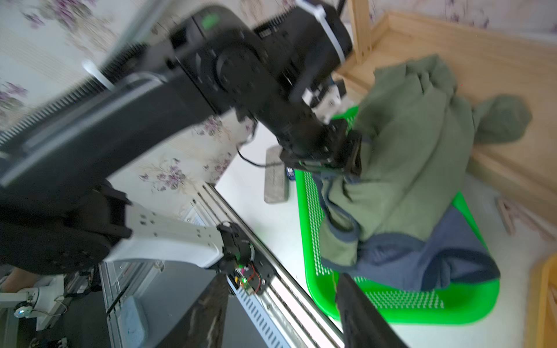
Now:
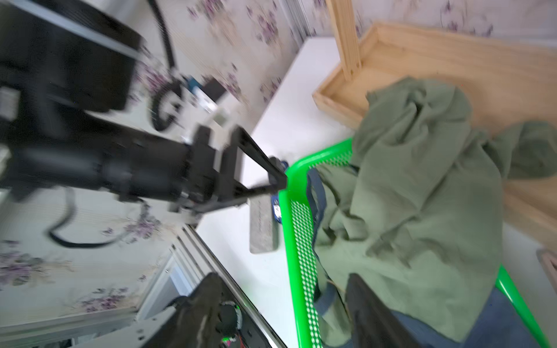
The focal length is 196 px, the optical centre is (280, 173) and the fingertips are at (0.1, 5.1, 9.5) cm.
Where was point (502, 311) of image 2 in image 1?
[455, 221]
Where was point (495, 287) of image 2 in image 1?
[451, 205]
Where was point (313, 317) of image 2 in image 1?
[316, 241]
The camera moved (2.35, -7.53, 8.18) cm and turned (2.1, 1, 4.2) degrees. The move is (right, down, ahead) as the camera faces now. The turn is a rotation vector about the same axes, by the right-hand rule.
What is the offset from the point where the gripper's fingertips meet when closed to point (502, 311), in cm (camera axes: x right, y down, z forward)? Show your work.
Same point in image 1: (455, 221)
Lens distortion: small
Corrected for the turn = (455, 221) rotated by (-2.1, -1, -4.2) degrees = (454, 215)
Disparity in y = 215 − 311 = -96 px
Pixels from centre = 215 − 173 = 42 px
Depth = (focal length × move down − pixels from centre × move ahead) ÷ disparity = (196 × (-7.53) − 42 × 8.18) ÷ (-96) = (-1475.88 − 343.56) ÷ (-96) = -1819.44 ÷ (-96) = 19.0 cm
Right of the camera ≈ 21.6 cm
Down from the camera ≈ 12.6 cm
From the fingertips = (right, down, depth) − fingertips = (21.6, 12.6, 19.0) − (0.1, 5.1, 9.5) = (21.5, 7.5, 9.5) cm
Would closing now pinch that exact spot? no
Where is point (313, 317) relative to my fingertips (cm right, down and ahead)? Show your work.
Same point in image 1: (316, 241)
Lens distortion: small
Corrected for the turn = (316, 241) rotated by (-2.1, -1, -4.2) degrees = (318, 246)
Disparity in y = 246 − 317 = -71 px
Pixels from centre = 246 − 173 = 73 px
Depth = (focal length × move down − pixels from centre × move ahead) ÷ disparity = (196 × (-7.53) − 73 × 8.18) ÷ (-71) = (-1475.88 − 597.14) ÷ (-71) = -2073.02 ÷ (-71) = 29.2 cm
Right of the camera ≈ 4.9 cm
Down from the camera ≈ 20.1 cm
From the fingertips = (right, down, depth) − fingertips = (4.9, 20.1, 29.2) − (0.1, 5.1, 9.5) = (4.8, 15.0, 19.7) cm
Would closing now pinch that exact spot? no
